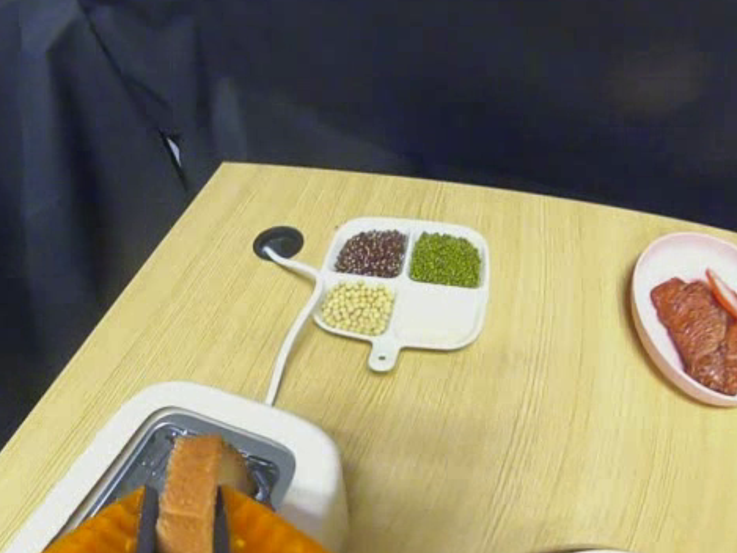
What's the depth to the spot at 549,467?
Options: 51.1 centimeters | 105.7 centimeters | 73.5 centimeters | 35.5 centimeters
35.5 centimeters
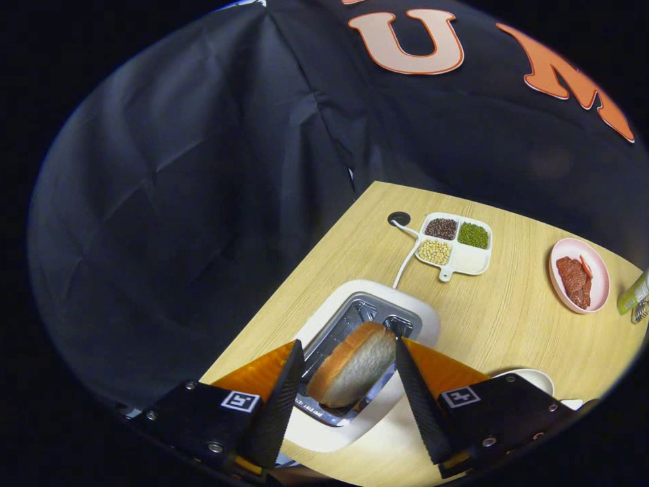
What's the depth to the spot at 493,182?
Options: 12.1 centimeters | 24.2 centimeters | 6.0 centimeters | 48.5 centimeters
48.5 centimeters
